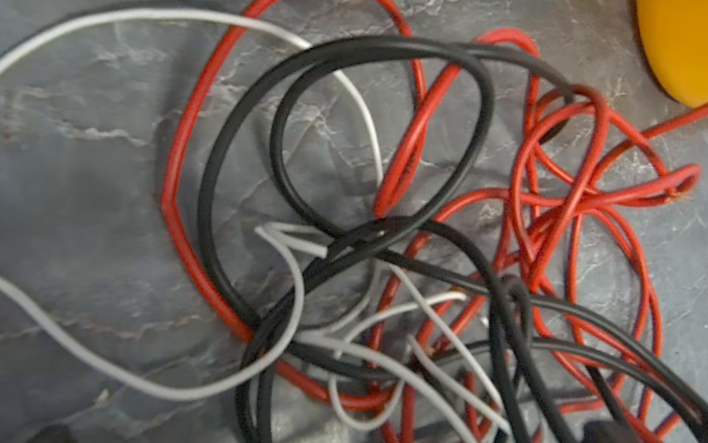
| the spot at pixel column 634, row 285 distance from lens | 9 in |
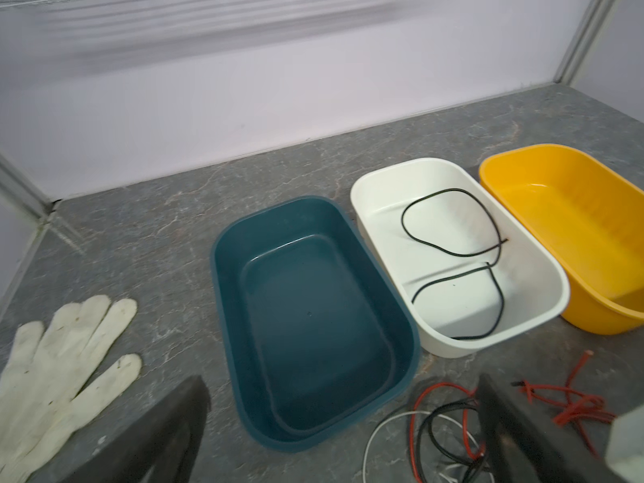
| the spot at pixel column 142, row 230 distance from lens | 18 in |
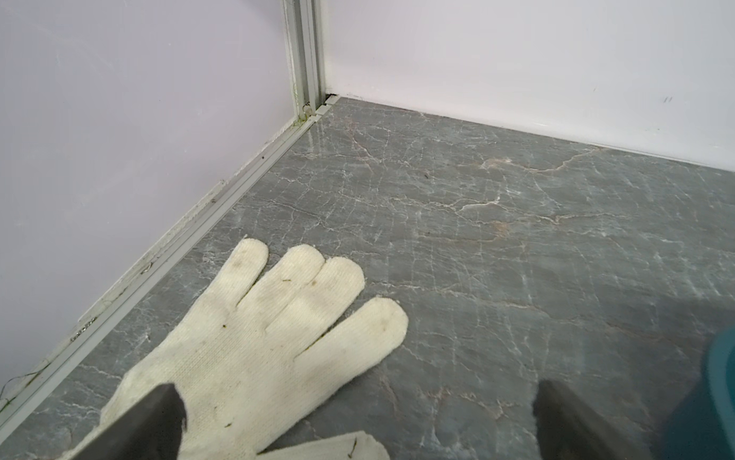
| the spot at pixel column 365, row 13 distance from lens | 16 in |
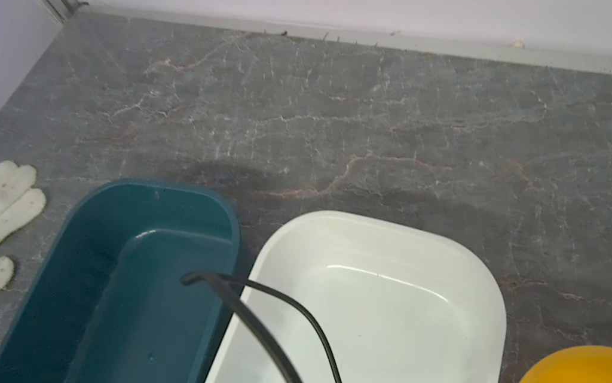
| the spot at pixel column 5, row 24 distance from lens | 24 in |
